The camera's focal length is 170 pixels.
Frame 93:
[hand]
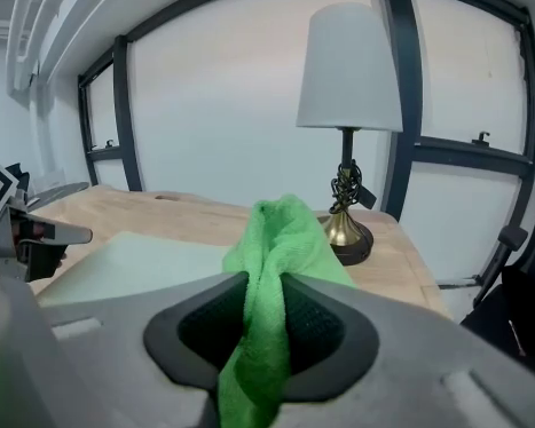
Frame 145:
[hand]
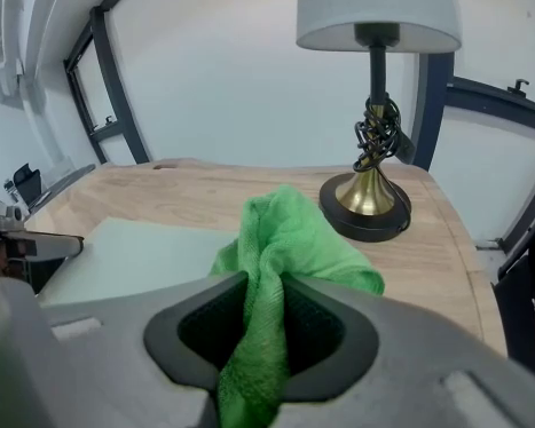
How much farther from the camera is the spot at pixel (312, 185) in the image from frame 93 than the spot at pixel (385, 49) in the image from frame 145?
68.1 centimetres
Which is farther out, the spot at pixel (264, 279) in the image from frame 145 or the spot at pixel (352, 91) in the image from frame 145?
the spot at pixel (352, 91) in the image from frame 145
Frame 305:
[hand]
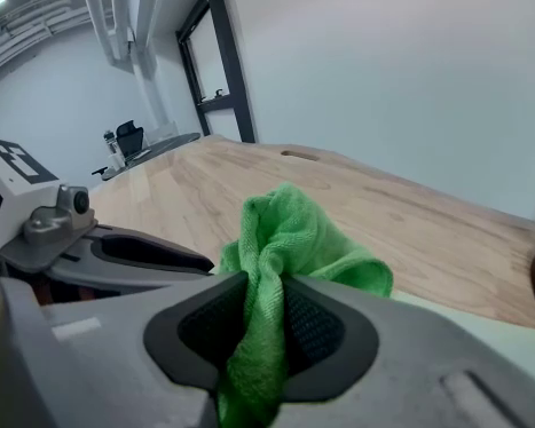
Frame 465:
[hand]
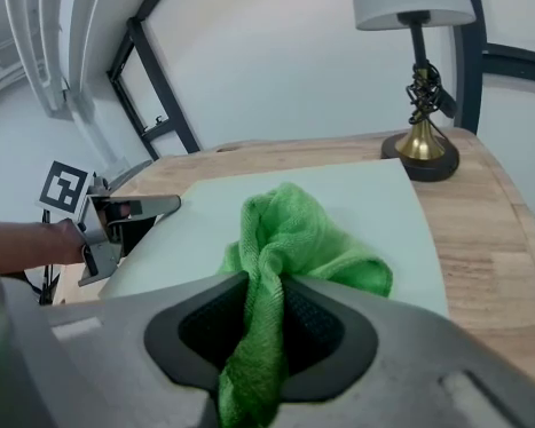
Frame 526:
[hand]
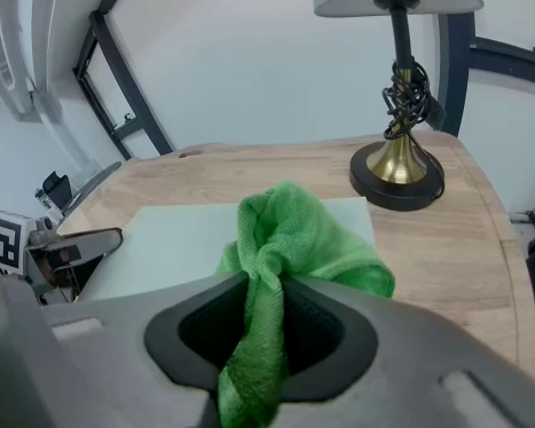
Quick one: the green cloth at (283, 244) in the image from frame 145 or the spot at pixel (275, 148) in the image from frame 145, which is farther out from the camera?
the spot at pixel (275, 148) in the image from frame 145
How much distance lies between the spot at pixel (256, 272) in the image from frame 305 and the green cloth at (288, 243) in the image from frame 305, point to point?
2.6 centimetres
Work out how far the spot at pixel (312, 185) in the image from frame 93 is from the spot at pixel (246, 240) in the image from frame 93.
72.1 centimetres
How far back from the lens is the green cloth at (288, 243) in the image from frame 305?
10.7 centimetres
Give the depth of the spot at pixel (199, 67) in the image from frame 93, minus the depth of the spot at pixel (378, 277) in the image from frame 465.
55.4 centimetres
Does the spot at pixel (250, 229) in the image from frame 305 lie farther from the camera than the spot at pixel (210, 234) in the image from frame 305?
nope
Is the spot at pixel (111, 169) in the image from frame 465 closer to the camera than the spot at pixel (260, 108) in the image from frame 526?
nope
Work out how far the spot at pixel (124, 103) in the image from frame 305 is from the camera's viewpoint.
165.1 centimetres
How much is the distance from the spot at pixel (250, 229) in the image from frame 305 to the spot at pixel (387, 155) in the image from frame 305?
70.9 centimetres
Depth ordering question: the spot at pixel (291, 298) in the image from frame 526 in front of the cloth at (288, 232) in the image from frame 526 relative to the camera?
yep
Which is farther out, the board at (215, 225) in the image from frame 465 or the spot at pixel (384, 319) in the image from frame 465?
the board at (215, 225) in the image from frame 465
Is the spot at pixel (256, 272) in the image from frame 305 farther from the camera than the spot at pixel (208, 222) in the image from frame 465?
nope
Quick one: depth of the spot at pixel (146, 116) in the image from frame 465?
138.9 centimetres
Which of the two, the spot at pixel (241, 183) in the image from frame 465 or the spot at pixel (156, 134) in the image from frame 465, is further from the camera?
the spot at pixel (156, 134) in the image from frame 465
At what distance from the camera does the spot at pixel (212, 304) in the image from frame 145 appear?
7.2 centimetres
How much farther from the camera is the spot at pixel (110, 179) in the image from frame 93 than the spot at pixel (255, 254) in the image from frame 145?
119.4 centimetres
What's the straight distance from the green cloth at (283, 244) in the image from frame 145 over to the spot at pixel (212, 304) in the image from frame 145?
5.3 centimetres
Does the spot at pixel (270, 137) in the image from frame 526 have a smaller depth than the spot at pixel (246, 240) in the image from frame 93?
nope
